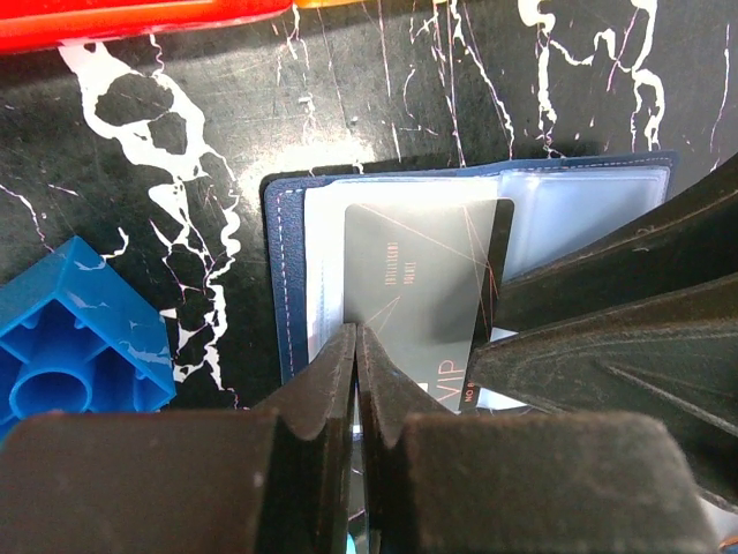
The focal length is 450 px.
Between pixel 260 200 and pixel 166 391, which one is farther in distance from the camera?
pixel 260 200

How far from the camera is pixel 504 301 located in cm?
16.3

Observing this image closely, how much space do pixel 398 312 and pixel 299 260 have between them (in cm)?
3.9

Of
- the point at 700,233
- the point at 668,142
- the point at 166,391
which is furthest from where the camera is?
the point at 668,142

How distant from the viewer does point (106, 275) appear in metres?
0.109

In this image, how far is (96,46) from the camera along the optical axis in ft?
0.335

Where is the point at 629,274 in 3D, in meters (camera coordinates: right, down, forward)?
(0.083, -0.002, 0.138)

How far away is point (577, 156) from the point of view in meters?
0.177

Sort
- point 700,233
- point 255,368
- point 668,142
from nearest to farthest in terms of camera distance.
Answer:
point 700,233 < point 255,368 < point 668,142

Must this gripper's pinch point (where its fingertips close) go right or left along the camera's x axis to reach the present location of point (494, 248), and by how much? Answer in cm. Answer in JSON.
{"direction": "right", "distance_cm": 4.8}

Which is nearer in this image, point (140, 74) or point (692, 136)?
point (140, 74)

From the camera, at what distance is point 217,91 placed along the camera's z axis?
116 millimetres

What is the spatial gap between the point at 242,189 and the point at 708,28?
19.8 centimetres

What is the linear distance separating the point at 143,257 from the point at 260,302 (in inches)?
1.43

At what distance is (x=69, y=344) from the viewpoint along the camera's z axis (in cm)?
9.0

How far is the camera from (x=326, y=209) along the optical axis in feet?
0.435

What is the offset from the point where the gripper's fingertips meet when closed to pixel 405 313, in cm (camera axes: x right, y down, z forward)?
(1.7, -0.7, 0.6)

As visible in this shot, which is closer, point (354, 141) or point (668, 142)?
point (354, 141)

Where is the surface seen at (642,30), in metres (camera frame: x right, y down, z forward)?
(0.106, -0.094, 0.168)

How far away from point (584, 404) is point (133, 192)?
0.456 ft

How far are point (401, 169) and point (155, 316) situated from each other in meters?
0.086

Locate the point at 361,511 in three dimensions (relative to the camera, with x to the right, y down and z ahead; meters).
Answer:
(0.000, 0.103, 0.201)

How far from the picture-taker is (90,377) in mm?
90

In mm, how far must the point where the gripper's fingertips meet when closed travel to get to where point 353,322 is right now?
5

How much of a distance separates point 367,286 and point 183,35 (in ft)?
0.279

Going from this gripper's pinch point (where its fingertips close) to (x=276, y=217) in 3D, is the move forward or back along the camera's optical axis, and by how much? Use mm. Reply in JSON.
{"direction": "back", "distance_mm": 18}

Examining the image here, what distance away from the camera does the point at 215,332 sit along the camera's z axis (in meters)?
0.140
